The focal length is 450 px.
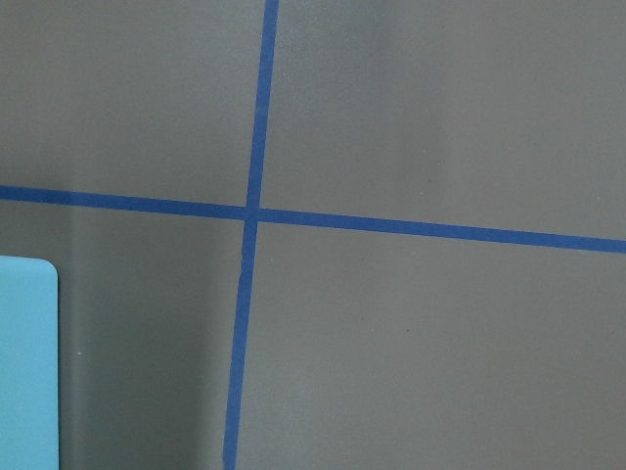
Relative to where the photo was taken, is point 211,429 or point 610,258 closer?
point 211,429

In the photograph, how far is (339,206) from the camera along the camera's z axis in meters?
0.348

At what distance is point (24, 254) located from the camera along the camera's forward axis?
328mm

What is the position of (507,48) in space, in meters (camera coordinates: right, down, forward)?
(0.156, -0.148, 0.362)

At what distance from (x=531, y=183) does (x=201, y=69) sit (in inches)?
10.76

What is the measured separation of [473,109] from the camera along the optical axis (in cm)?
35.8

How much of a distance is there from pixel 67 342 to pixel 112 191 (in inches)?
4.53

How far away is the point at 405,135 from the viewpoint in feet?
1.160

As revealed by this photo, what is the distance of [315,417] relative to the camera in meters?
0.343

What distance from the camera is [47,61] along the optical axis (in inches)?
13.10

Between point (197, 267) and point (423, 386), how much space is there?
19.6 centimetres

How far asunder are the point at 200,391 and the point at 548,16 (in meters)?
0.404

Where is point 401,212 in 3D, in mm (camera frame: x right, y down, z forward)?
(69, -16, 352)

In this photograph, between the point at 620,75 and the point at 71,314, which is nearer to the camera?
the point at 71,314

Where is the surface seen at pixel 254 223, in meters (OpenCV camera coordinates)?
(-0.044, -0.007, 0.343)

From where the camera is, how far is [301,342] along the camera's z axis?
13.54 inches

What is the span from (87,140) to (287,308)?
0.637 feet

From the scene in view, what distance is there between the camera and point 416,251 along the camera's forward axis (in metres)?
0.353

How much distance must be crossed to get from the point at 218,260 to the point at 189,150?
0.086 meters

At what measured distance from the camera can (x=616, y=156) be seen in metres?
0.367
